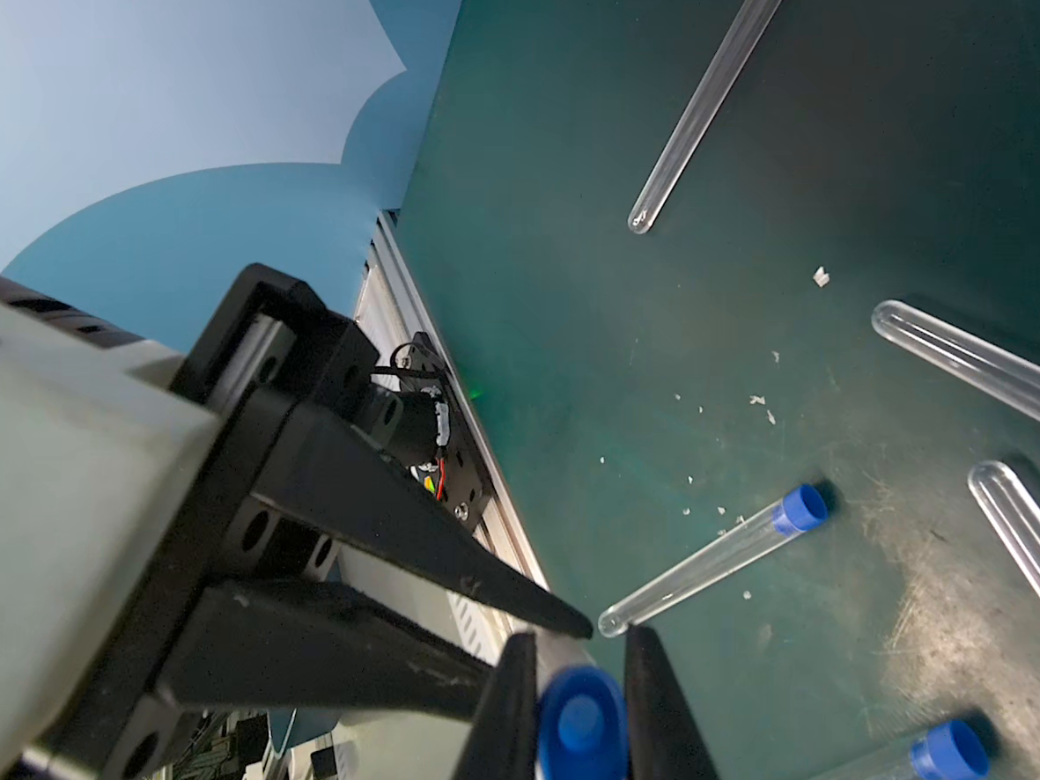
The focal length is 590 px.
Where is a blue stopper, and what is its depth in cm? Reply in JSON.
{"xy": [947, 755], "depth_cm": 19.6}
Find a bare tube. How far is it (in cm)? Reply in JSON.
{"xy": [1012, 374], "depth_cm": 19.8}
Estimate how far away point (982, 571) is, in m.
0.20
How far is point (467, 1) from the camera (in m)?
0.58
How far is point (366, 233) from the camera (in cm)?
72.7
